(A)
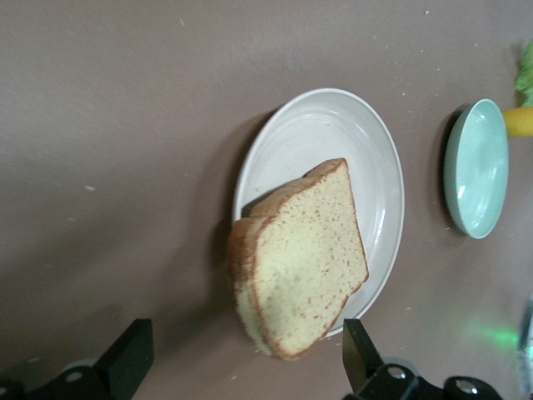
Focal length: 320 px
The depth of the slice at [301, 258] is 225 millimetres.
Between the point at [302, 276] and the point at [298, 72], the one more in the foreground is the point at [302, 276].
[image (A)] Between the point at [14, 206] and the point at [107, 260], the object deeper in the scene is the point at [107, 260].
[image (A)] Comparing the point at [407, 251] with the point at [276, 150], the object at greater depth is the point at [407, 251].
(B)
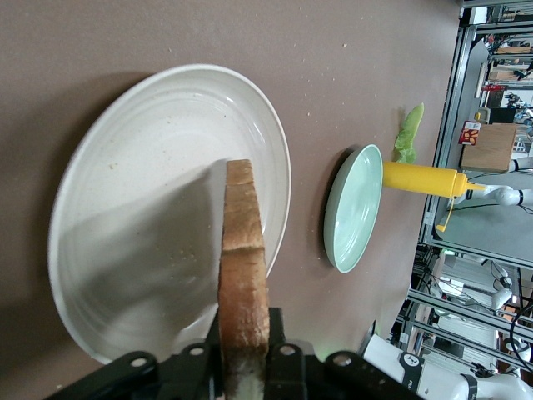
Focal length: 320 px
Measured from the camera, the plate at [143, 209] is 195 millimetres away.
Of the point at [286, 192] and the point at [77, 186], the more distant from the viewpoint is the point at [286, 192].
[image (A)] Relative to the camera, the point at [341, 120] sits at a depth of 285 millimetres.
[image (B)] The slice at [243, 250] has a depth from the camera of 129 millimetres.
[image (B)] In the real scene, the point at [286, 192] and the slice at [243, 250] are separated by 185 millimetres, point to point.
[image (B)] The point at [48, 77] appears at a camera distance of 148 millimetres.
